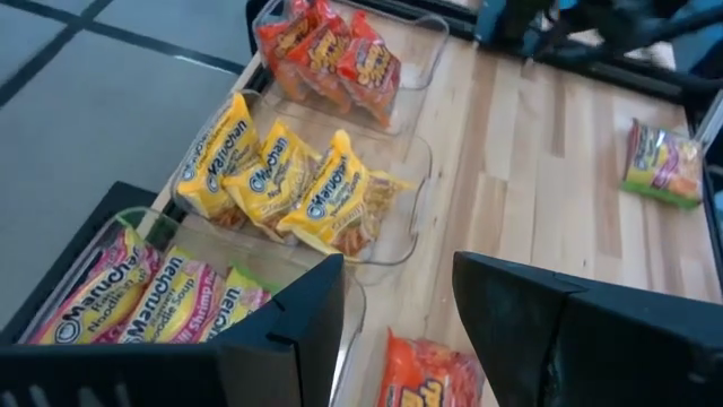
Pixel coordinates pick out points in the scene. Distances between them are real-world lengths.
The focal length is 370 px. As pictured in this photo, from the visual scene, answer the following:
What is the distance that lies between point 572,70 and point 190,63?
5.148 feet

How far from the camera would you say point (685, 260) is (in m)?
0.525

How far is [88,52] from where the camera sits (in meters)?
1.597

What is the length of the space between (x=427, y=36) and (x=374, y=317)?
539 millimetres

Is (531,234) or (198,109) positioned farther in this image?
(198,109)

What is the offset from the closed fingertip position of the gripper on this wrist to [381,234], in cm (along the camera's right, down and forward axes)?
(1.2, 1.7, 37.6)

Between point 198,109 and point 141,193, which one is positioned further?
point 198,109

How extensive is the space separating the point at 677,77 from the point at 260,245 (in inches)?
32.68

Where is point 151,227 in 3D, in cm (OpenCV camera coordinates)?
(-23.4, 2.3, 39.9)

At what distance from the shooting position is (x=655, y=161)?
57.4cm

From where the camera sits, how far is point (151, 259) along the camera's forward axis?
35.4cm

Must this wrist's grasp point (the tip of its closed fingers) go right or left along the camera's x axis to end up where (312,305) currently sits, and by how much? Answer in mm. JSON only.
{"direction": "left", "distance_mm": 20}

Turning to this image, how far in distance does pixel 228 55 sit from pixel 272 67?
137.6 centimetres

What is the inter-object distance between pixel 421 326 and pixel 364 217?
146mm

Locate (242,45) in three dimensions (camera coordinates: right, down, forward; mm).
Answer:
(-589, -775, 1748)

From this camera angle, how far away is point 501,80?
0.668 m

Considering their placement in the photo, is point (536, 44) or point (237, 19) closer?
point (536, 44)

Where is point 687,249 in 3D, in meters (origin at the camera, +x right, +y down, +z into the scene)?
(0.478, 0.062, 0.536)

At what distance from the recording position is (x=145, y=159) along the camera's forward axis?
4.555 feet

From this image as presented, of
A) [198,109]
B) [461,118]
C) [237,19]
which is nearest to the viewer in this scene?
[461,118]

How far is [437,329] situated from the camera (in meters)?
0.433

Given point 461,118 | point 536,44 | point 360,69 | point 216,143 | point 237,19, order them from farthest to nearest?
point 237,19
point 536,44
point 461,118
point 360,69
point 216,143

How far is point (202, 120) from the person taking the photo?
151.2 centimetres

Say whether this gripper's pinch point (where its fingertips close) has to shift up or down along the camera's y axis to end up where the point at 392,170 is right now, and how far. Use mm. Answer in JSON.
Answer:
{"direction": "up", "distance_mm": 73}

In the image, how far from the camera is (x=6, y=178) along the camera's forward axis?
1274 mm

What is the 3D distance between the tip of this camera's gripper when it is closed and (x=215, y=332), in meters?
0.288

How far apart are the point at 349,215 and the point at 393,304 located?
12.2 cm
